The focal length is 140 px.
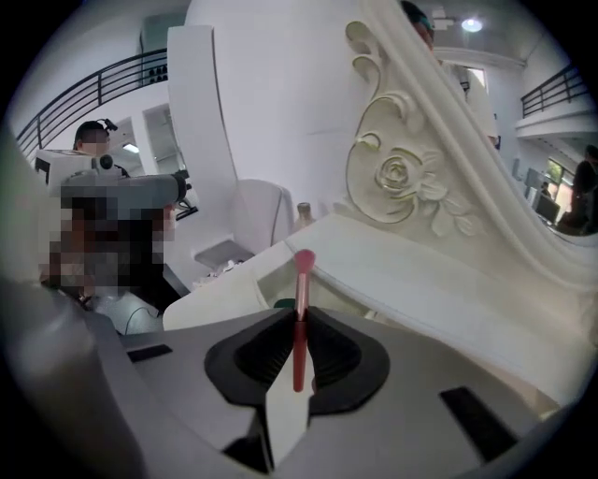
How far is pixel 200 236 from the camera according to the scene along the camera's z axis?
74.1cm

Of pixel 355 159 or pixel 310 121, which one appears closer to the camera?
pixel 355 159

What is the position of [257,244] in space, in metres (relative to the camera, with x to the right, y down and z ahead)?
(-0.186, 0.028, 0.594)

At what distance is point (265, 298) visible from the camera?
0.722 ft

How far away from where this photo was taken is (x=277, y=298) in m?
0.228

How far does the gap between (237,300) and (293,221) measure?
12.69 inches

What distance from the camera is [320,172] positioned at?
312 millimetres

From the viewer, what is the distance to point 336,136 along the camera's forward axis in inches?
9.29

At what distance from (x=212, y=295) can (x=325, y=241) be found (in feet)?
0.864

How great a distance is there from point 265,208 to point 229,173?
44.6cm

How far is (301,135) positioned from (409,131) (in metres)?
0.249

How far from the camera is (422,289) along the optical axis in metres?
0.122

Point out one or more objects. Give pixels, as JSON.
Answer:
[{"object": "pink makeup stick", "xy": [302, 280]}]

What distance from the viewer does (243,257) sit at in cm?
73.7

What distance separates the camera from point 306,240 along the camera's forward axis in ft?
0.744

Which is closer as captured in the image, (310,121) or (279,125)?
(310,121)

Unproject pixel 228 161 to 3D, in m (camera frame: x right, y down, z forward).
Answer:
(-0.412, -0.440, 0.698)

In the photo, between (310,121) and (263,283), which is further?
(310,121)
